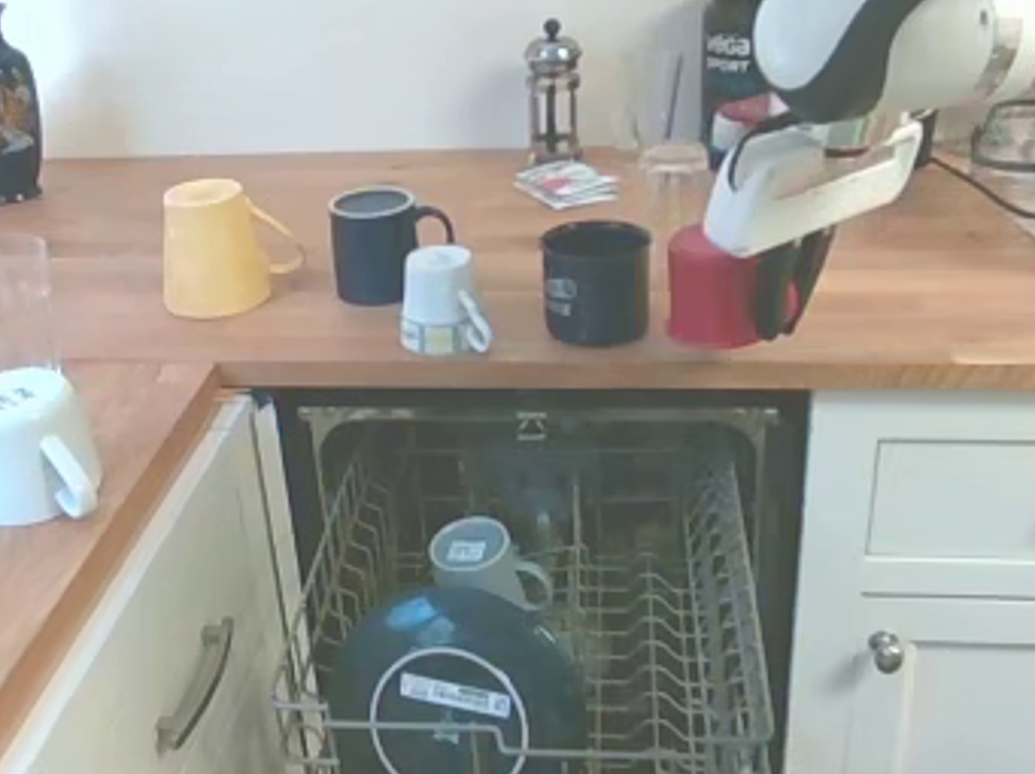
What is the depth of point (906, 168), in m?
0.908
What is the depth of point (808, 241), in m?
0.897
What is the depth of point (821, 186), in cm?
85.0
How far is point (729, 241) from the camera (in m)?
0.821
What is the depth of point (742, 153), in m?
0.798
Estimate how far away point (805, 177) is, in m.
0.837
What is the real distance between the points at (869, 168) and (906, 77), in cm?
21.4
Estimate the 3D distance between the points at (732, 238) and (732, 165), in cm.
5.2
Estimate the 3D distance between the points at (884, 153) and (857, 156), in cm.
6.7
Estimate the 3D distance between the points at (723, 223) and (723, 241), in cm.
1.3
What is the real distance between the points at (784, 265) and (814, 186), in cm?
6.8
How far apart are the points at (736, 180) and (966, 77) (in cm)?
16.2
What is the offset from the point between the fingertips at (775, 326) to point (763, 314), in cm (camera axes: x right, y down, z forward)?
-1.3, -1.0, -1.2
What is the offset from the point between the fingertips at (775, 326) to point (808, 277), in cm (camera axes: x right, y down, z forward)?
1.8, -3.8, -2.5
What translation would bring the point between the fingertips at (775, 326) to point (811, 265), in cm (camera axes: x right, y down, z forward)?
1.9, -4.7, -3.0
